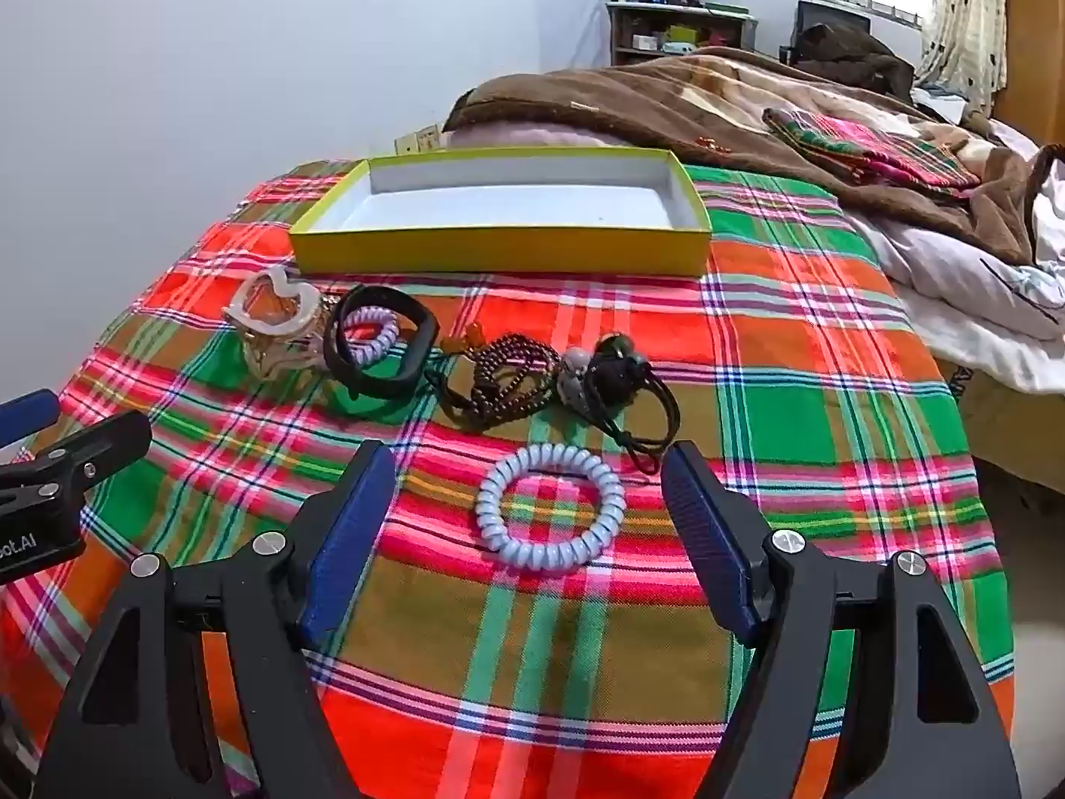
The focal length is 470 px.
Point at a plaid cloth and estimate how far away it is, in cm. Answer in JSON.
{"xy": [596, 683], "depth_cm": 11.4}
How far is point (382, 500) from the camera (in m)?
0.102
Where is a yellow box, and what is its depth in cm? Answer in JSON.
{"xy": [483, 210], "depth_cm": 35.9}
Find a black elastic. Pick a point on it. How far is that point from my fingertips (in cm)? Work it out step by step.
Where the fingertips would meet: at (527, 459), depth ≈ 12.9 cm
Black elastic: at (337, 353), depth ≈ 19.9 cm
Forward = object depth - fingertip depth = 19.9 - 12.9 = 7.0 cm
Right of the fingertips ≈ -8.6 cm
Down from the fingertips ≈ -2.7 cm
Straight-line distance = √(forward² + right² + down²) = √(7.0² + (-8.6)² + (-2.7)²) = 11.4 cm
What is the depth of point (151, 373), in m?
0.233
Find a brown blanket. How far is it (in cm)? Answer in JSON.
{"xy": [701, 105], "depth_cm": 68.4}
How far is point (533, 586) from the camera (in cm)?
14.2
